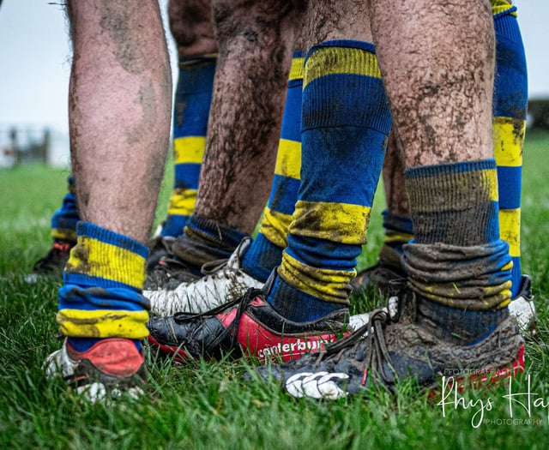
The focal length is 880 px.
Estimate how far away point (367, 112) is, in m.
0.997
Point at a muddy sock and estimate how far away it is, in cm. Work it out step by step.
Pixel: (509, 129)
Edges: (507, 3), (515, 296)
Size in pixels = √((515 - 507)² + (296 - 3)²) = 293 px
Real size ≈ 36.2 cm
Distance = focal length × real size / size in pixels = 880 × 36.2 / 293 = 108.7 cm
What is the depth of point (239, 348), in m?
1.014
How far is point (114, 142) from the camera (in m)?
0.881
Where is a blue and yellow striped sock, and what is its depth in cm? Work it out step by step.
Pixel: (334, 179)
Edges: (310, 318), (354, 43)
Size in pixels = √((354 - 310)² + (318 - 43)²) = 278 px
Real size ≈ 31.6 cm
Distance = focal length × real size / size in pixels = 880 × 31.6 / 278 = 100.0 cm
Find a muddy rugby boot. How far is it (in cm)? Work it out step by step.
Pixel: (403, 352)
Edges: (246, 375), (519, 337)
Size in pixels = √((519 - 246)² + (375 - 337)²) = 276 px
Real size ≈ 27.3 cm
Distance = focal length × real size / size in pixels = 880 × 27.3 / 276 = 87.0 cm
